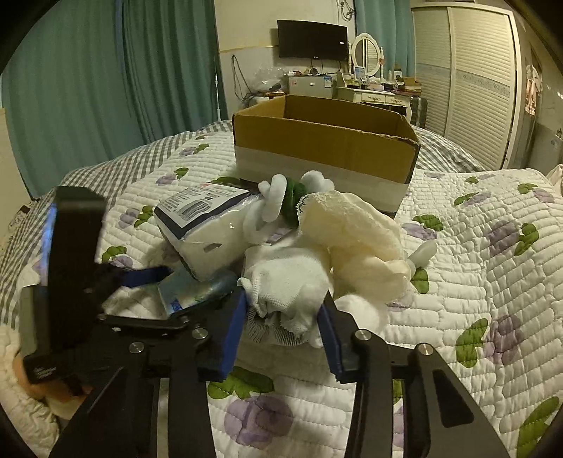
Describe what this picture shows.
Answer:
A black gripper reaches toward a pile of pale, soft items on a bed with a floral quilt, with an open box behind them in a bedroom.
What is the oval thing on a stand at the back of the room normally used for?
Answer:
Looking at your reflection.
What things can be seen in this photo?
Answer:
A bed with a floral quilt, an open box, a pile of pale cloth items, a package with a barcode, black gripper parts, green curtains, a dark screen, a mirror and a wardrobe.
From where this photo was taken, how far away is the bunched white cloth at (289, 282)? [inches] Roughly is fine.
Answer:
From the viewpoint of this photo, the bunched white cloth at (289, 282) is 5 inches away.
